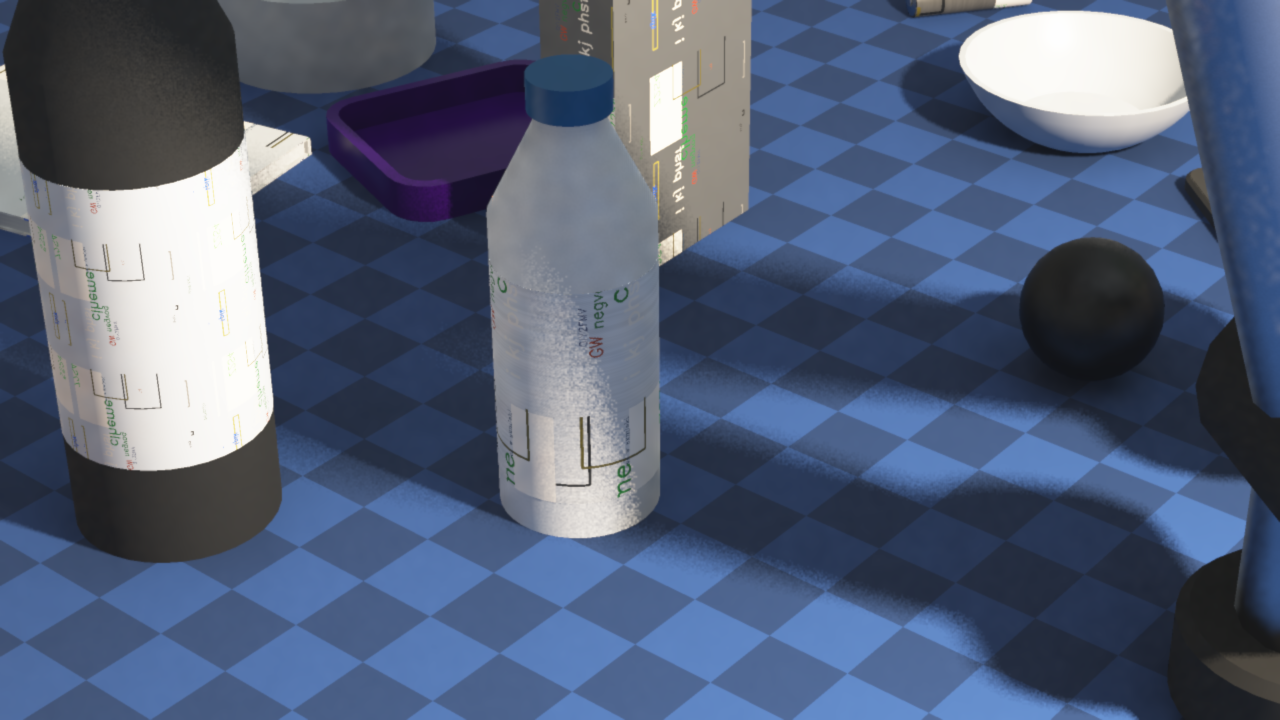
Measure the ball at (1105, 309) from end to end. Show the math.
True size ~ 5.6 cm
Opposite edges: (1019, 309), (1164, 309)
Size in the image = 1164 - 1019 = 145 px
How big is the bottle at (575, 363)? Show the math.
True size ~ 17.7 cm
Opposite edges: (568, 54), (579, 537)
Size in the image = sqrt((579 - 568)**2 + (537 - 54)**2) = 483 px
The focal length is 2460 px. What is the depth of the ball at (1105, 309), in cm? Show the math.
Distance = focal length * true size / size in the image = 2460 * 5.6 / 145 = 95.0 cm
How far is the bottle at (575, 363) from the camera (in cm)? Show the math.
Distance = focal length * true size / size in the image = 2460 * 17.7 / 483 = 90.1 cm
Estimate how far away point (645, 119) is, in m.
1.018
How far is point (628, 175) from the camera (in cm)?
83.9
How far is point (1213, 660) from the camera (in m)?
0.775
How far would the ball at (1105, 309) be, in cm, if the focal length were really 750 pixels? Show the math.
Distance = focal length * true size / size in the image = 750 * 5.6 / 145 = 29.0 cm
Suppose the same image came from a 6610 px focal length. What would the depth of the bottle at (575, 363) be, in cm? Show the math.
Distance = focal length * true size / size in the image = 6610 * 17.7 / 483 = 242.2 cm
